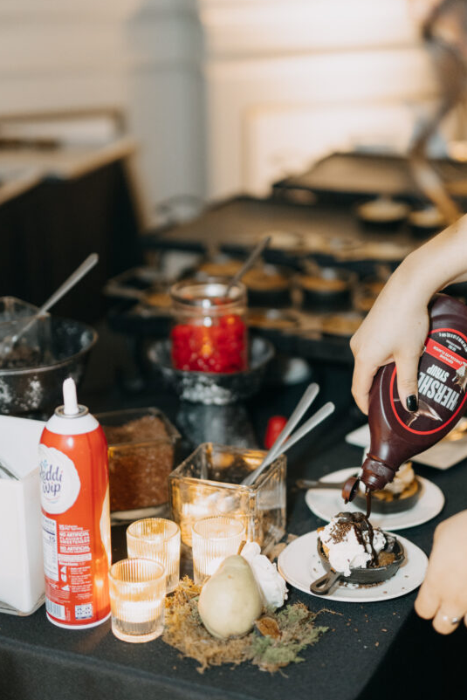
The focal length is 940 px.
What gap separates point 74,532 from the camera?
1.02 meters

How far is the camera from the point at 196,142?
167 inches

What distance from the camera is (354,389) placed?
122cm

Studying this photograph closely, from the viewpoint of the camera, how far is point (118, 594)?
1.04m

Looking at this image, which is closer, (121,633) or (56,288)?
(121,633)

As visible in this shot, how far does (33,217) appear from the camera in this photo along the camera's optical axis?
10.3 feet

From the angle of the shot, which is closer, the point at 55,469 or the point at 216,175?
the point at 55,469

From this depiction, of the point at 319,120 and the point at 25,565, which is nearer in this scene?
the point at 25,565

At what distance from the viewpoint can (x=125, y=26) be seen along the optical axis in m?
3.91

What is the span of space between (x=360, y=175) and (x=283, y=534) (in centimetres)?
212

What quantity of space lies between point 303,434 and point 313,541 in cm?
14

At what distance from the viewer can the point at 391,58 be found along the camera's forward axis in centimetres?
415

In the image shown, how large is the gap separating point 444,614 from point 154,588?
0.32m

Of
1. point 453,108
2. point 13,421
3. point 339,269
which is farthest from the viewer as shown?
point 339,269

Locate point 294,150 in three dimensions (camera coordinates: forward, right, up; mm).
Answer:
(4241, 276, 902)

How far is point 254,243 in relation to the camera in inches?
95.3

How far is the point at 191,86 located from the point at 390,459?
10.8 ft

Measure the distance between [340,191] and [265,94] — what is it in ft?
4.30

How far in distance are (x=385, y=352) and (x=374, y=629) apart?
0.33m

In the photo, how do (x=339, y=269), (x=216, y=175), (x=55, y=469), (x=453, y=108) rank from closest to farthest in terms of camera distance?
(x=453, y=108)
(x=55, y=469)
(x=339, y=269)
(x=216, y=175)

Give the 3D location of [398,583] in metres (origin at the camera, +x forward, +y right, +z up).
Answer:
(1.13, 0.20, -0.28)

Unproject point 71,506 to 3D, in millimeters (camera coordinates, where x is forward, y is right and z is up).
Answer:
(1004, -173, -167)

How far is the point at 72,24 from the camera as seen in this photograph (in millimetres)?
3782
